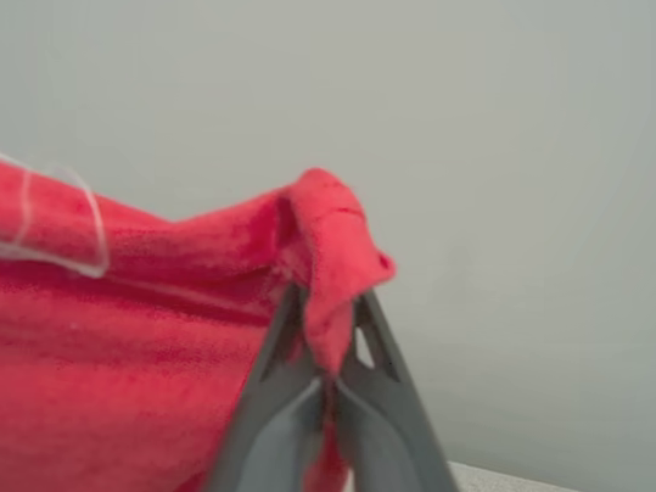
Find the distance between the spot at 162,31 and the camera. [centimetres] 44.4
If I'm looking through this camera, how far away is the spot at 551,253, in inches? 18.2
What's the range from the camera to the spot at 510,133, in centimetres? 41.9
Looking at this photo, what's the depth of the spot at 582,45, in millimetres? 378
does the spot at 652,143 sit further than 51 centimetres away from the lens nope
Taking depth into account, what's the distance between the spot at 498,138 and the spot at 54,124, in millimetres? 365
